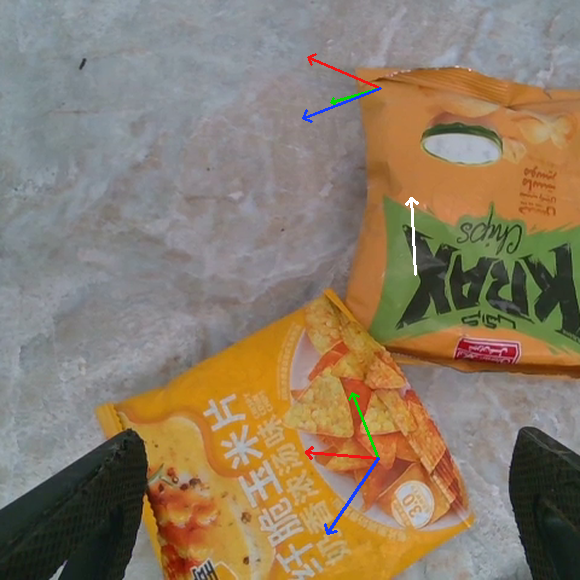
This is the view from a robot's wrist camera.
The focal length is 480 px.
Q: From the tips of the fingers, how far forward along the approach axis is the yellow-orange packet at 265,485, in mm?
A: 81 millimeters
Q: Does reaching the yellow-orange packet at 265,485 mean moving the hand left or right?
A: Left
